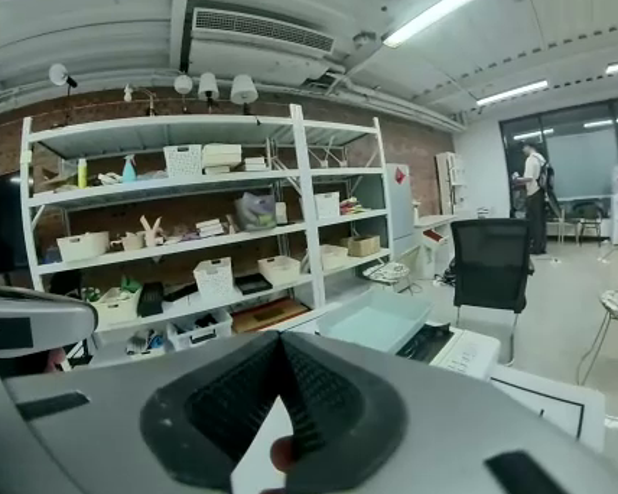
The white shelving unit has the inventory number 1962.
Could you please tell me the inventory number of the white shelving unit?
The inventory number of the white shelving unit is 1962.
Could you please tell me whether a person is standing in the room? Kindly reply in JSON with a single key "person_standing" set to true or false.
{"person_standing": true}
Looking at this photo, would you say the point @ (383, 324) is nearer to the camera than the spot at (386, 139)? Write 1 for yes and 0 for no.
1
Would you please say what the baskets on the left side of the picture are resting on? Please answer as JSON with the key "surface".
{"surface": "metal shelves"}
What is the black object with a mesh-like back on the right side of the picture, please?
It is an office chair.
